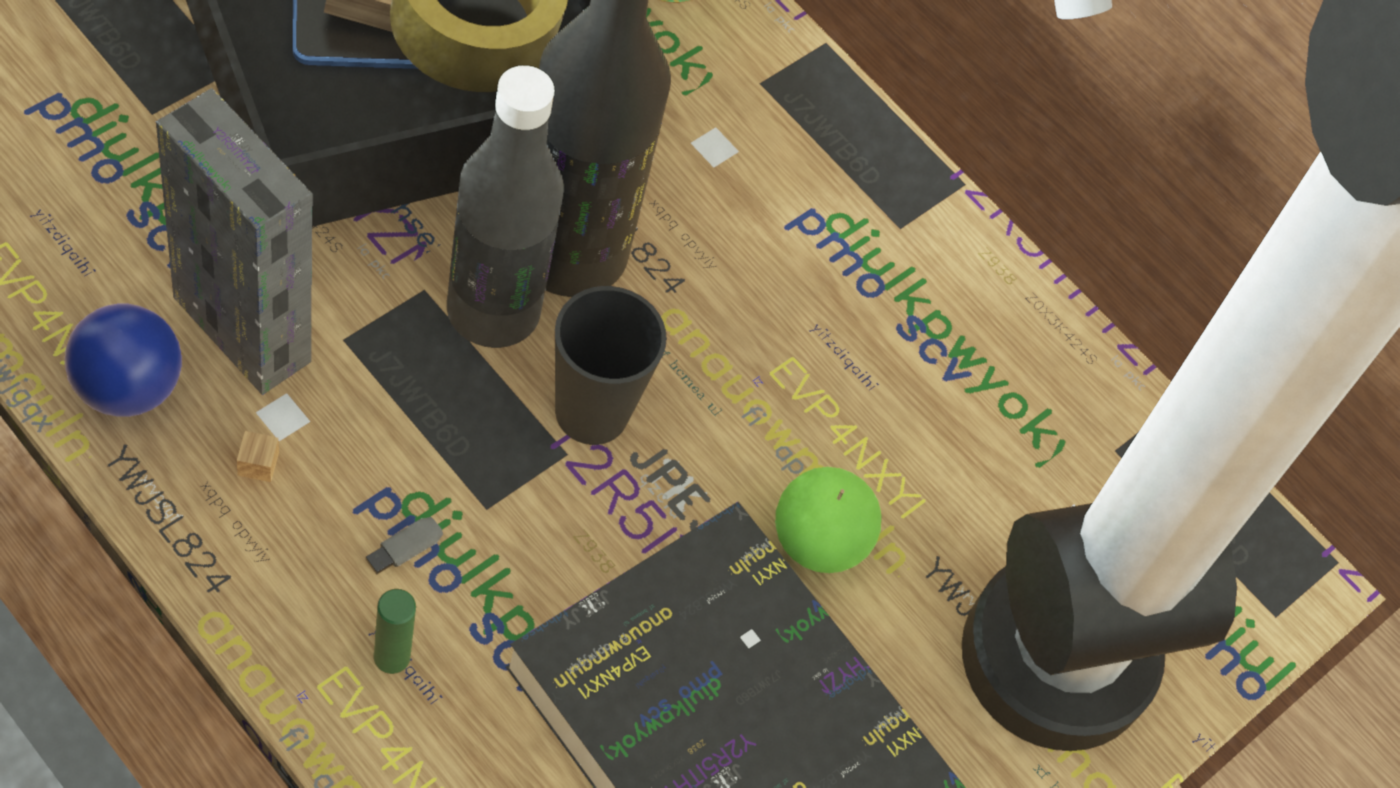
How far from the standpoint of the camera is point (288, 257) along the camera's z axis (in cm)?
121.4

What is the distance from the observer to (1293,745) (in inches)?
91.16

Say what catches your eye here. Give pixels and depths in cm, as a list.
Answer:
- block (257, 456): 128.3 cm
- bottle (506, 218): 124.2 cm

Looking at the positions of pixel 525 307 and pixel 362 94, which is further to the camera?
pixel 362 94

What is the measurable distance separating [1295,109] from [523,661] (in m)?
0.758

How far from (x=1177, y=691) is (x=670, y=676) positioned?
12.59 inches

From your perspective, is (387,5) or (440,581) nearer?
(440,581)

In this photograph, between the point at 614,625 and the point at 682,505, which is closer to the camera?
the point at 614,625

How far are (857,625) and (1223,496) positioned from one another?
311 mm

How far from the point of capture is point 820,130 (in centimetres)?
148.8

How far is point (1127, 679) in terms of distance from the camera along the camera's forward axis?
4.219 ft

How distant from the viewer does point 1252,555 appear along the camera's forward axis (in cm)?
138.1

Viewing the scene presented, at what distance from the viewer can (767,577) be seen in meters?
1.280

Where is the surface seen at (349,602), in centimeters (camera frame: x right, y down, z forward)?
(-20.4, 12.1, 126.9)

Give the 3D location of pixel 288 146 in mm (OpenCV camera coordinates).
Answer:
(-266, -160, 1410)

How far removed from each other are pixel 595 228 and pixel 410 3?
0.641 ft

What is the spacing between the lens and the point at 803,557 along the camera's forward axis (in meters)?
1.294

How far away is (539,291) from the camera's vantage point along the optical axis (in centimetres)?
133.2
